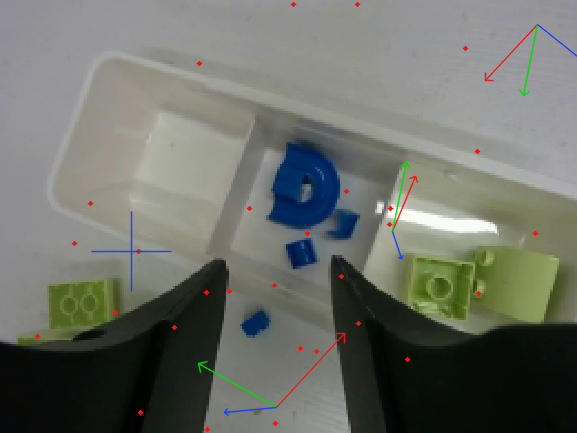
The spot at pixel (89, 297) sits 23.9 cm from the camera.
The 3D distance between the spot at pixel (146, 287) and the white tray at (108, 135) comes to 10.6 cm.
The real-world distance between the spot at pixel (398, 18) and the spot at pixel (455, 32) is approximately 3.7 cm.
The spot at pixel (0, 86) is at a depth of 29.3 cm.
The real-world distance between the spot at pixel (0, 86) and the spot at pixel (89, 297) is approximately 20.1 cm.
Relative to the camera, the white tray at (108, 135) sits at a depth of 22.6 cm.
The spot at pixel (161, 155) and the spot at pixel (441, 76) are 19.6 cm apart.
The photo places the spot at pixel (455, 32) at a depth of 22.4 cm.
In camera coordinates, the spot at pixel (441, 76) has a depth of 22.4 cm.
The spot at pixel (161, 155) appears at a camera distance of 25.6 cm.
